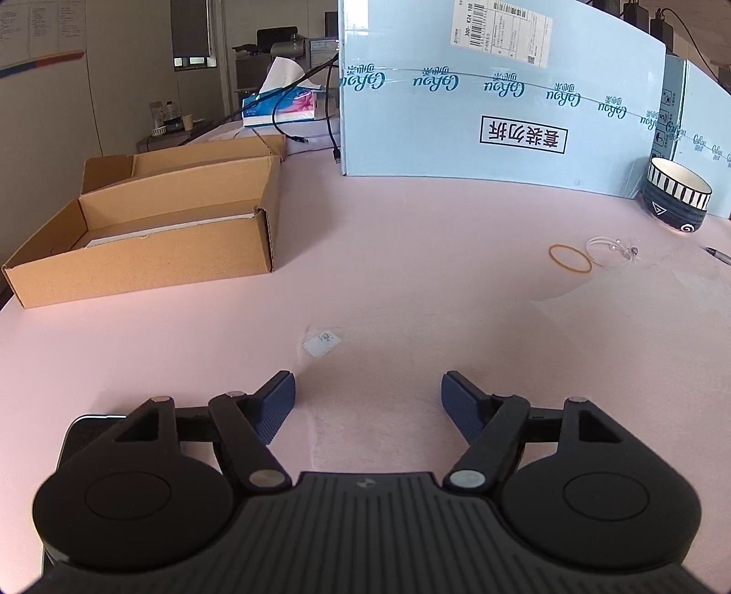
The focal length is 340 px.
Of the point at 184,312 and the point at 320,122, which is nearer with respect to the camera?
the point at 184,312

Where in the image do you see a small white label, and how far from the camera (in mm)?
(323,341), 194 mm

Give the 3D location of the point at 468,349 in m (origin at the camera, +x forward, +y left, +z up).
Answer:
(0.188, -0.059, -0.029)

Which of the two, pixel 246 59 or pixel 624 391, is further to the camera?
pixel 246 59

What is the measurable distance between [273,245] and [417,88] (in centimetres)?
26.2

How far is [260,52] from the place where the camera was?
289.4 cm

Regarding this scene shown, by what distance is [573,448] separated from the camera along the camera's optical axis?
0.063 meters

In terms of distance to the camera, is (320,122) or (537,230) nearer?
(537,230)

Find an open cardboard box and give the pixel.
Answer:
(150, 232)

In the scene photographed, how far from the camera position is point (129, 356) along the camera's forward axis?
0.178 meters

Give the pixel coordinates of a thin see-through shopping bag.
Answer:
(456, 347)

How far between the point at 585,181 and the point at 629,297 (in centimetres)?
27.5

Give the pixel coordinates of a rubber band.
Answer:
[569,259]

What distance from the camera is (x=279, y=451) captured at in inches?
5.48

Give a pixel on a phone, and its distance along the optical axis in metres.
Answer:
[92, 425], 0.124 metres

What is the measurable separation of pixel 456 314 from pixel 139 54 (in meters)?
2.687

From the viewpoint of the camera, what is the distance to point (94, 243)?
281 mm

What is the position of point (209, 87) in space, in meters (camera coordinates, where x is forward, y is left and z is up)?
(2.921, 1.702, 2.284)

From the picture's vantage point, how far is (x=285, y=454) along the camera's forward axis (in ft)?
0.453

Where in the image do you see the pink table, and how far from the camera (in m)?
(137, 347), 0.185 m

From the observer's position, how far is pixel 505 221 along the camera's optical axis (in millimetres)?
320

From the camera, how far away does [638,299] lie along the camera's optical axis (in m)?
0.219

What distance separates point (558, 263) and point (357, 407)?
213 millimetres
